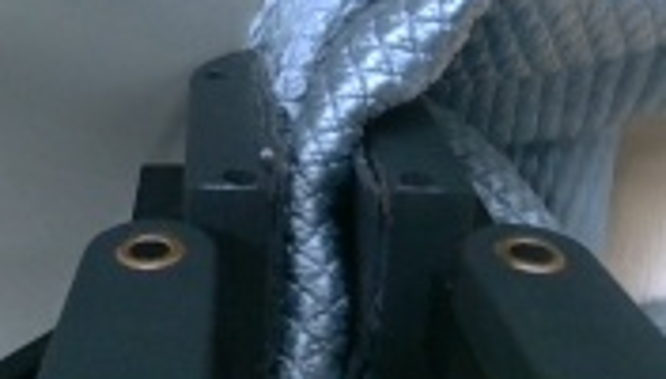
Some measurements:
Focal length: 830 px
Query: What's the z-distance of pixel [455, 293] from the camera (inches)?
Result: Around 2.9 in.
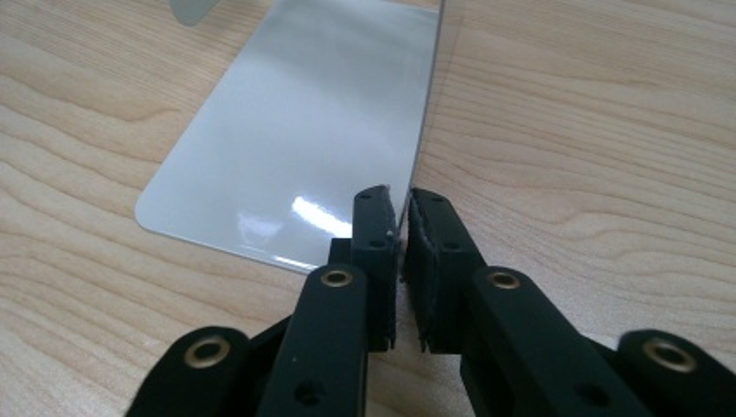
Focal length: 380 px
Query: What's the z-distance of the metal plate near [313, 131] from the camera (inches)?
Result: Around 5.4 in.
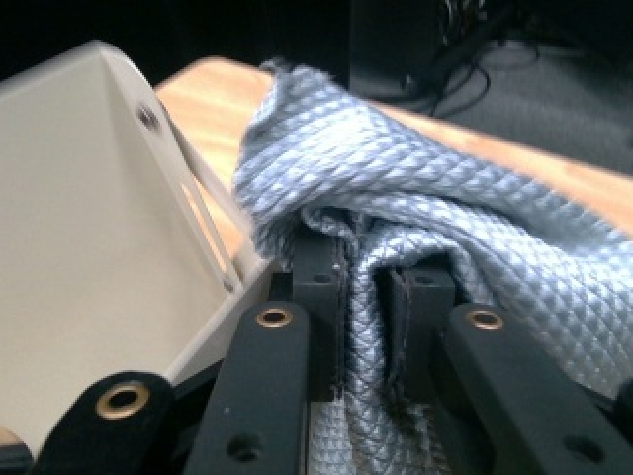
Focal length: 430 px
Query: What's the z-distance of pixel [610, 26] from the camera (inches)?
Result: Around 48.0 in.
